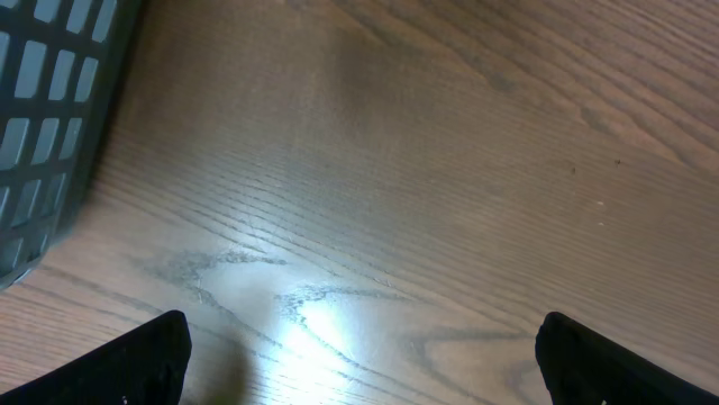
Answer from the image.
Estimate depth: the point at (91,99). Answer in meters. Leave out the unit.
0.224

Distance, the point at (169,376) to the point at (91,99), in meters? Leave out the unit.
0.209

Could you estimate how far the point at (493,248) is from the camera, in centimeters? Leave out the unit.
30.2

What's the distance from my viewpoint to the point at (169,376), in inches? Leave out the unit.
3.5

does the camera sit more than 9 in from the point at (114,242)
yep

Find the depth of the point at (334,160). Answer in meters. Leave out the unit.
0.280

